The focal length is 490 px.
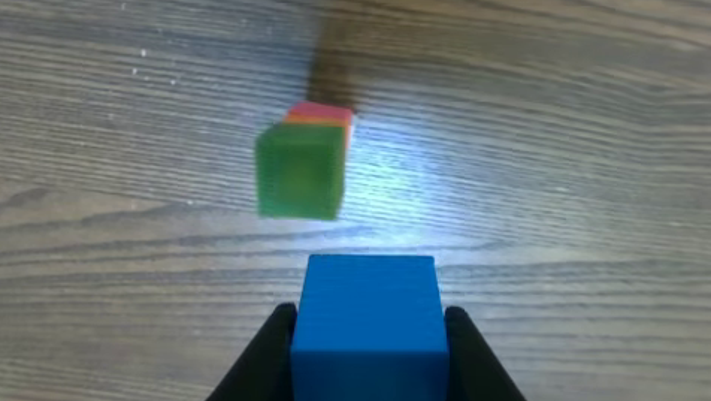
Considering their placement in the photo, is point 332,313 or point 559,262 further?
point 559,262

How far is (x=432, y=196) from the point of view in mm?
258

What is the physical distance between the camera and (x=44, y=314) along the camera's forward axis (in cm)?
30.0

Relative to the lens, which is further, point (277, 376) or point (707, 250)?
point (707, 250)

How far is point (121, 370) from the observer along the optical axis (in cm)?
31.0

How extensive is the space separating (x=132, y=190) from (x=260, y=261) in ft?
0.261

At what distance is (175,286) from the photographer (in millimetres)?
287

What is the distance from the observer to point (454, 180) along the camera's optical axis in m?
0.254

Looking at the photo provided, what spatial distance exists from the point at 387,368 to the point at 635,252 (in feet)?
0.760

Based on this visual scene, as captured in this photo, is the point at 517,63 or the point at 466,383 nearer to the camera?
the point at 466,383

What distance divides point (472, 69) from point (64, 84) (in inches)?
8.19

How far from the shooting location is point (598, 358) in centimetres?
28.3

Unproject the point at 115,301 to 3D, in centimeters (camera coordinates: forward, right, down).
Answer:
(29.3, -14.1, 5.9)

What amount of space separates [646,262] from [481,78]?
0.136 metres

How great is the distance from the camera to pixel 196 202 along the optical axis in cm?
26.9

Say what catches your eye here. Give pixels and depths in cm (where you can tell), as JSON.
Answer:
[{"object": "blue cube", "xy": [369, 335], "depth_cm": 8.1}, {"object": "green cube", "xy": [300, 172], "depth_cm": 15.9}, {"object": "orange-red cube", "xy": [324, 115]}]

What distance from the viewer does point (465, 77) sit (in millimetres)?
237

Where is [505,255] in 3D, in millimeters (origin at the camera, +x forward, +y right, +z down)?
(266, 82, 30)
